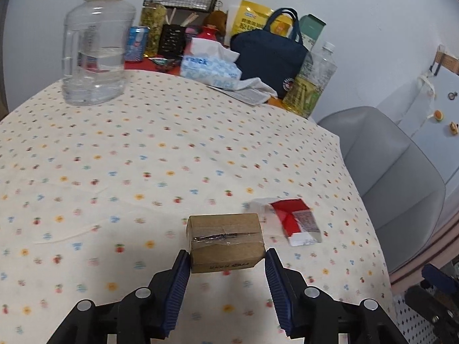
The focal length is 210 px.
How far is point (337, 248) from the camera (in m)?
0.221
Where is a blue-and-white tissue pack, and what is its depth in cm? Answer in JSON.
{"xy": [210, 68], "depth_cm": 38.8}
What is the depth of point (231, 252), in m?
0.120
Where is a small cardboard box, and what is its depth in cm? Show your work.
Position in the image: (224, 240)
Edges: (189, 245), (262, 238)
Size in pixels = √((262 - 189)² + (245 - 238)²) = 73 px
Actual size ≈ 4.6 cm
Distance = focal length · actual size / size in pixels = 210 · 4.6 / 73 = 13.2 cm
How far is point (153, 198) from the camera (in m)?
0.185
